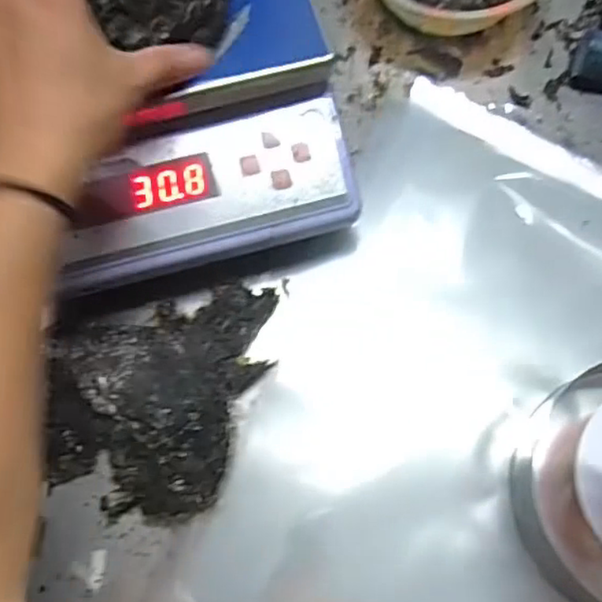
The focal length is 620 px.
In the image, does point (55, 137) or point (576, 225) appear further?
point (576, 225)

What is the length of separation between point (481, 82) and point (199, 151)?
0.915 feet

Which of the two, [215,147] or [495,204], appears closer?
[215,147]

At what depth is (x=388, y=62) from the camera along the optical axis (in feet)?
2.02

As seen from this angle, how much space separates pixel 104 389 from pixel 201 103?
22.5 cm

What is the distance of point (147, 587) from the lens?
44.7cm

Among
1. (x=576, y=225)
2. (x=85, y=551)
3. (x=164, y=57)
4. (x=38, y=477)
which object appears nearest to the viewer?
(x=38, y=477)

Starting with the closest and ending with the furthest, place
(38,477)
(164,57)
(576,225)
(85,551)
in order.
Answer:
(38,477) < (164,57) < (85,551) < (576,225)

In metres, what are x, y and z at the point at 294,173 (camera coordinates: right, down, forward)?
(-0.005, -0.093, 0.497)

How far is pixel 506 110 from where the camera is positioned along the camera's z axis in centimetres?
57.2

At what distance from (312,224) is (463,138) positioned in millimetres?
166

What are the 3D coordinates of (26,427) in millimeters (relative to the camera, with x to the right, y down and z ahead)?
(-139, 65, 310)

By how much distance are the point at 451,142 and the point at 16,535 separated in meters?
0.46

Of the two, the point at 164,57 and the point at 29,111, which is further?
the point at 164,57

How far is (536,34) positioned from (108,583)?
616mm

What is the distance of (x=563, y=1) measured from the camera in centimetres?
64.1

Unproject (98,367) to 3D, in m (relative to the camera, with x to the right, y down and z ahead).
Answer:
(-0.157, 0.054, 0.482)

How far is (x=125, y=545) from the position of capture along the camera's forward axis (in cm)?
45.2

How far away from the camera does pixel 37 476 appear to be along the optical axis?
315 millimetres

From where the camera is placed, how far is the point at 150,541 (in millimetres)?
457

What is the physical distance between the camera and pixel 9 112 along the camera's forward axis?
1.098 ft

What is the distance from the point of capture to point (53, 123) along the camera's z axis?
33.5 cm

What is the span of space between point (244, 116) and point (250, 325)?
0.16 metres
